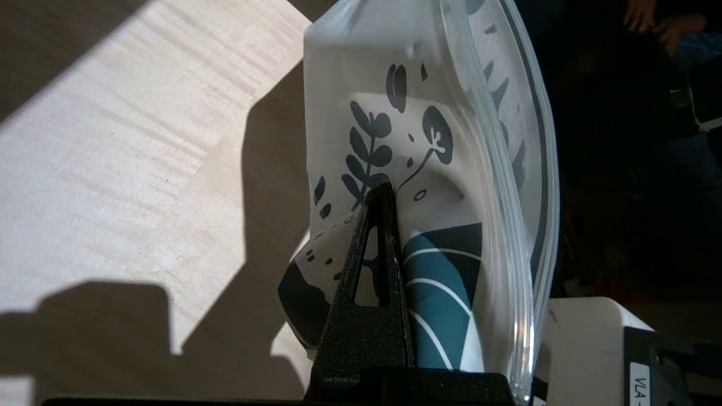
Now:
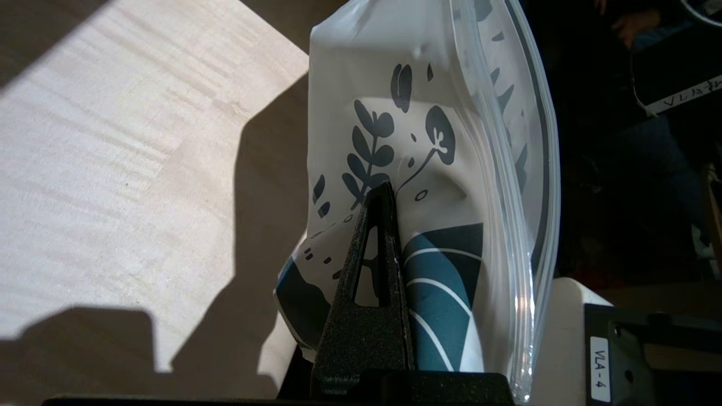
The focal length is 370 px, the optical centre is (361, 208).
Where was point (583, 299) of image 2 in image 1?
[623, 321]
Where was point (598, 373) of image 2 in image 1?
[637, 402]
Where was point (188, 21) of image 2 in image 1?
[231, 16]
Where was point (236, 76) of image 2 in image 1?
[276, 73]
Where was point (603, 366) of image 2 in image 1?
[644, 395]
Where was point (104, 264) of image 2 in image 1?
[142, 260]
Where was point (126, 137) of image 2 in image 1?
[168, 132]
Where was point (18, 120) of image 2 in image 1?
[67, 112]
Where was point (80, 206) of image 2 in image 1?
[121, 200]
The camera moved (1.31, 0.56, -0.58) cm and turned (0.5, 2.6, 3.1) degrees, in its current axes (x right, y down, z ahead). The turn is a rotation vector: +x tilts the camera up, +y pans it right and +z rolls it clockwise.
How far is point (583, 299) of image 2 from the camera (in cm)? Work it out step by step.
Same point in image 1: (623, 321)
Lens distortion: small
Corrected for the turn = (623, 321) rotated by (-0.5, -2.6, -3.1) degrees = (605, 308)
Disparity in x = 605 - 583 = 22 px
Pixels from centre = 605 - 361 = 244 px
Depth = (focal length · move right - pixels from centre · move ahead) / disparity = (370 · 1.31 - 244 · (-0.58)) / 22 = (484.7 - (-141.52)) / 22 = 626.22 / 22 = 28.5 cm
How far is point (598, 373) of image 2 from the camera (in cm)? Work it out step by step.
Same point in image 1: (637, 402)
Lens distortion: small
Corrected for the turn = (637, 402) rotated by (-0.5, -2.6, -3.1) degrees = (623, 385)
Disparity in x = 623 - 598 = 25 px
Pixels from centre = 623 - 361 = 262 px
Depth = (focal length · move right - pixels from centre · move ahead) / disparity = (370 · 1.31 - 262 · (-0.58)) / 25 = (484.7 - (-151.96)) / 25 = 636.66 / 25 = 25.5 cm
